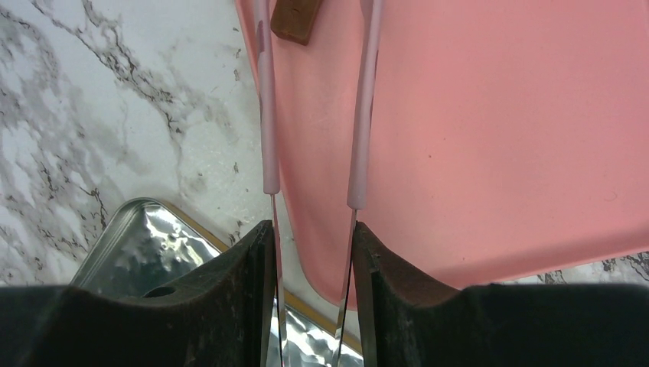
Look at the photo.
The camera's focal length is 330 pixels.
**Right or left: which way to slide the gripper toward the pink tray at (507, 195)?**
right

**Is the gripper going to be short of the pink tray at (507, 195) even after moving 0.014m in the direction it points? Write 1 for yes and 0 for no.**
1

